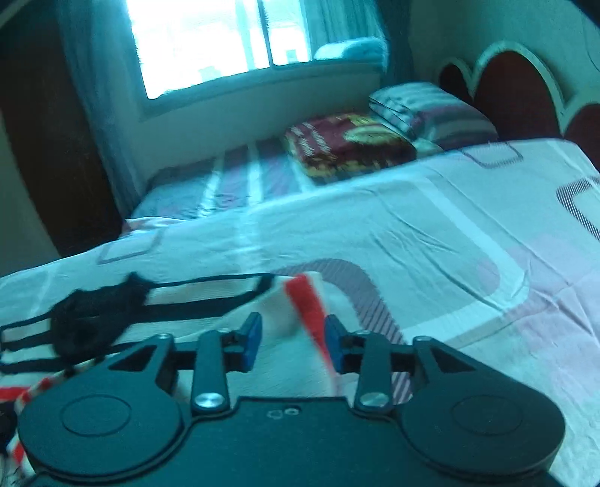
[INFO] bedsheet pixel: (431, 232)
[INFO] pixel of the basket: Not in this picture.
